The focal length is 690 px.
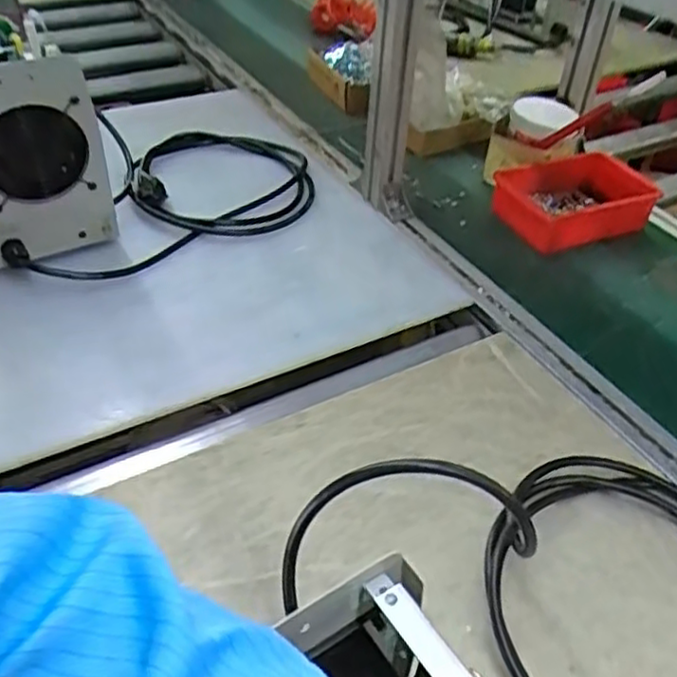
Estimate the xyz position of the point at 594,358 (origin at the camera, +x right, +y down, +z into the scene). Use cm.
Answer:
(27.6, 2.2, 74.7)

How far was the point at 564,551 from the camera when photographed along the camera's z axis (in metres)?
0.570

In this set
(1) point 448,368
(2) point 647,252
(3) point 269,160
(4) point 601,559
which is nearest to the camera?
(4) point 601,559

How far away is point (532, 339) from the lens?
2.543 ft

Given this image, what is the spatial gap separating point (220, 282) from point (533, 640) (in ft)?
1.658

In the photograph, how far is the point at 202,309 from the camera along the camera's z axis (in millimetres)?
776

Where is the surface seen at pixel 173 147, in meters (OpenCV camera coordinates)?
(-0.254, -0.294, 1.060)

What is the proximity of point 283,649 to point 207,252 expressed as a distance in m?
0.704

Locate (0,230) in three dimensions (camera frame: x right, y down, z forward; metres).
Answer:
(-0.410, -0.130, 0.837)

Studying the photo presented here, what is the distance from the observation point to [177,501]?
0.596 meters

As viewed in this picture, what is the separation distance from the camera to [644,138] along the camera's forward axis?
3.871 feet

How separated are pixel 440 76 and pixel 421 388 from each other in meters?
0.559

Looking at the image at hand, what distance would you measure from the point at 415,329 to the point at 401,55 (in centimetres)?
32.5

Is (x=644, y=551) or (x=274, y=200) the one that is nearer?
(x=644, y=551)

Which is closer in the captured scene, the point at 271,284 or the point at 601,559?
the point at 601,559

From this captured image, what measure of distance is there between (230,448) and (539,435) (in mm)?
297

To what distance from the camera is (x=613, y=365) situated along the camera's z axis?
73.4 centimetres

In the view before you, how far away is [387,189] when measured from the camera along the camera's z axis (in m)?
0.930

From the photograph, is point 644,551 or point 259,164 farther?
point 259,164

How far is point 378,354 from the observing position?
767 millimetres

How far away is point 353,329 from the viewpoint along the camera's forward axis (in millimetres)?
768

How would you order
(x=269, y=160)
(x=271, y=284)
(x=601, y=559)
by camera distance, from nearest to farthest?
(x=601, y=559)
(x=271, y=284)
(x=269, y=160)

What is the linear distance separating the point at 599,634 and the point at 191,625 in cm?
43.9
